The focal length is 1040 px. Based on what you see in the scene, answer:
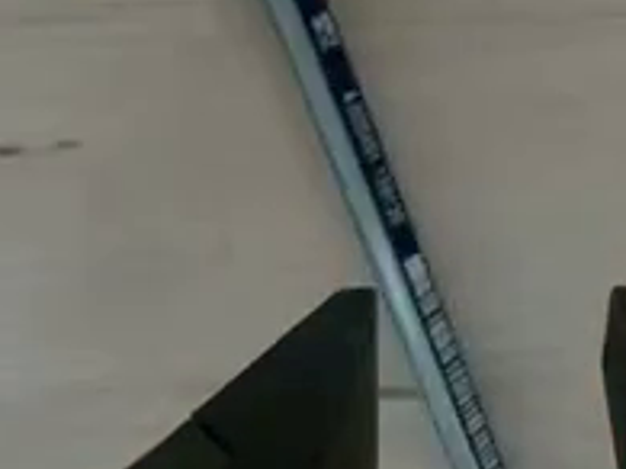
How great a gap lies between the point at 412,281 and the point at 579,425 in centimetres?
3.7

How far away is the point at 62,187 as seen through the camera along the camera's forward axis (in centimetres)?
14.0

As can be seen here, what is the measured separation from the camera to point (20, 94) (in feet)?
0.444

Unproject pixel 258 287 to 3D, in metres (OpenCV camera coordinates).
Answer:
(-0.007, 0.007, 0.147)

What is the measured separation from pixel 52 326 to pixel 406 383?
0.166ft

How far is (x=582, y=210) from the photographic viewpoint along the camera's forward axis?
0.470ft

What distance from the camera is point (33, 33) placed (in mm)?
132

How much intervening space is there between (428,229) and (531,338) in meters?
0.023

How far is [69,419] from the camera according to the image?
0.154 metres

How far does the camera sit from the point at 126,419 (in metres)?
0.154

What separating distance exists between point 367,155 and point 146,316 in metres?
0.039

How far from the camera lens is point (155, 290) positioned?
0.480 ft

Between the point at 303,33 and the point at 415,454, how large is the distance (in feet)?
0.219

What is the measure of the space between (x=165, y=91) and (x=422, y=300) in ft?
0.148

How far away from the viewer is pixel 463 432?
0.153 metres

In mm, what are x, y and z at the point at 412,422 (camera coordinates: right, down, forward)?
(15, 28, 156)

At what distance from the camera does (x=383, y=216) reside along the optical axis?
5.51 inches

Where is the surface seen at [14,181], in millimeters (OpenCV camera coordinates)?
(-39, -7, 140)
